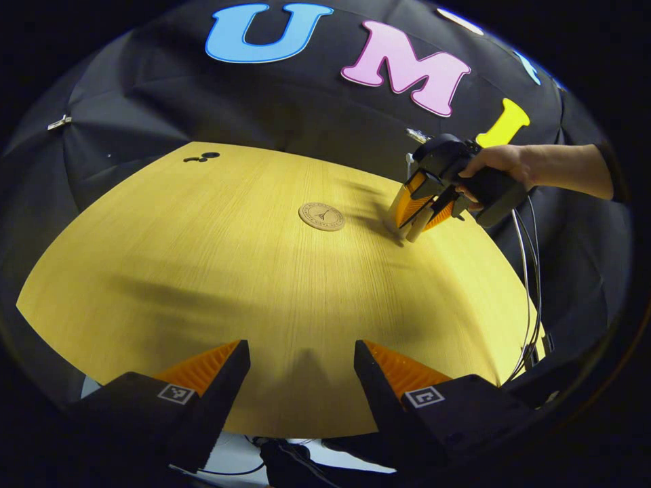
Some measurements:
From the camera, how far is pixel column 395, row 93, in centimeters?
44cm
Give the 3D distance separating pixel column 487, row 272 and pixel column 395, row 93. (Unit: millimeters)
603mm
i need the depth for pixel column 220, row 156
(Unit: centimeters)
51cm
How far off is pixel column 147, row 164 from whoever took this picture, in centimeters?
47cm
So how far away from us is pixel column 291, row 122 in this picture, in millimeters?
541mm
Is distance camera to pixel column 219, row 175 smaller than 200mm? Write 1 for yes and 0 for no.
0
